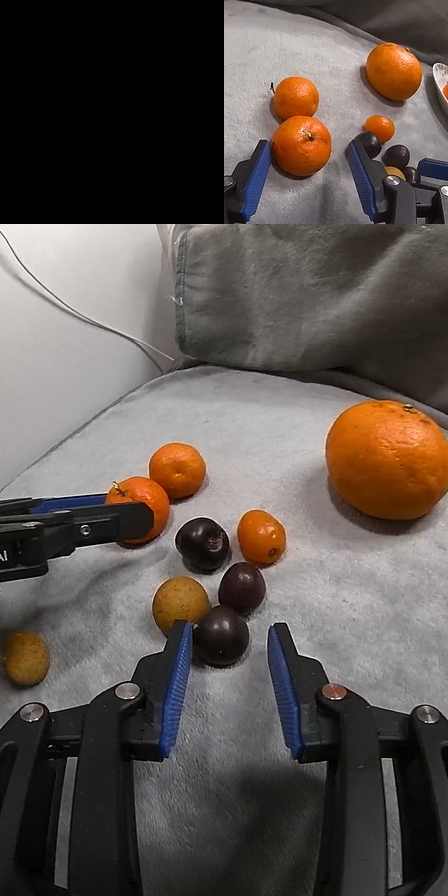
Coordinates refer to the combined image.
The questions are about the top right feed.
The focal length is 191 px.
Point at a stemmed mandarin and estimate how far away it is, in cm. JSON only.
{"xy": [301, 144], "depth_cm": 11.0}
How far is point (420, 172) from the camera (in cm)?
14.6
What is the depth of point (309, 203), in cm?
11.0
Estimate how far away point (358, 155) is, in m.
0.10
